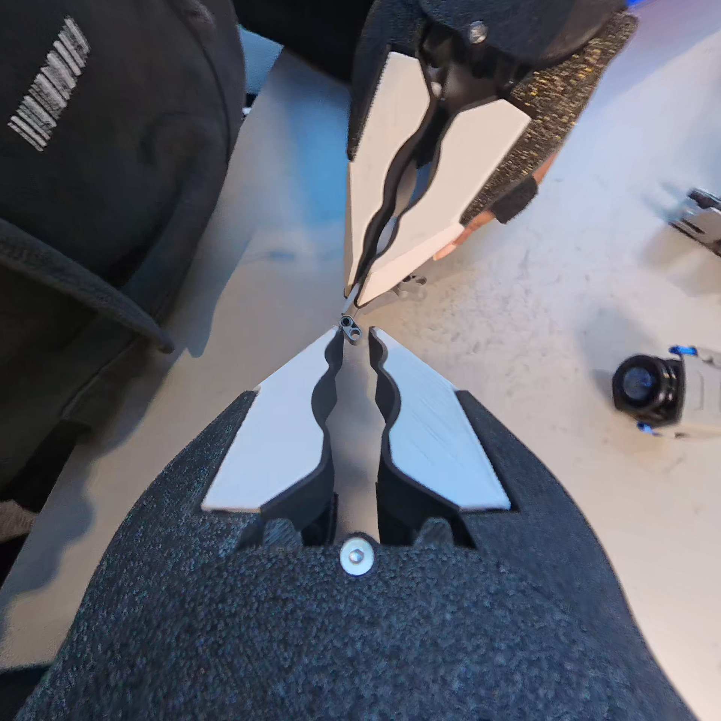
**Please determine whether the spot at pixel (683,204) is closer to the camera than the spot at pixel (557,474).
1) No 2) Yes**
1)

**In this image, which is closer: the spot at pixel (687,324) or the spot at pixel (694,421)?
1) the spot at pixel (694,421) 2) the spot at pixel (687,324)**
1)

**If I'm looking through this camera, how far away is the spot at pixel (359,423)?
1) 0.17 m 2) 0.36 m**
1)

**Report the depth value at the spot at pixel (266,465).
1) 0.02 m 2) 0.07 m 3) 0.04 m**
2)

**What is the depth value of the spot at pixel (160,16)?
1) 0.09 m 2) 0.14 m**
2)

